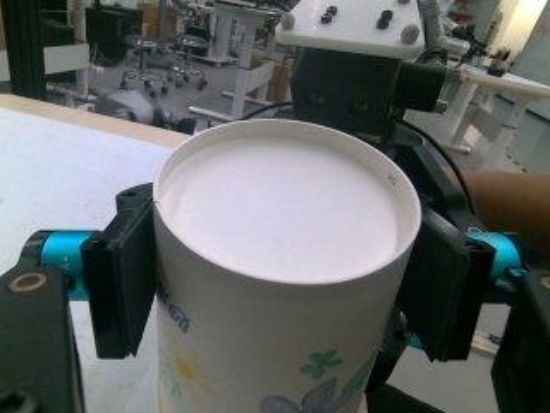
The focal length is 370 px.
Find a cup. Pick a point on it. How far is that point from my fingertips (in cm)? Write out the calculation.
Where the fingertips would meet: at (267, 230), depth ~ 11.4 cm
Cup: at (284, 258), depth ~ 7.9 cm
Ahead = object depth - fingertip depth = 7.9 - 11.4 = -3.5 cm
Right of the fingertips ~ 0.1 cm
Down from the fingertips ~ 0.4 cm
Distance = sqrt(ahead**2 + right**2 + down**2) = sqrt((-3.5)**2 + 0.1**2 + 0.4**2) = 3.5 cm
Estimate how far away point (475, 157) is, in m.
3.109
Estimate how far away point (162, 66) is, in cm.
404.0
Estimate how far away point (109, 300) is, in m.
0.078
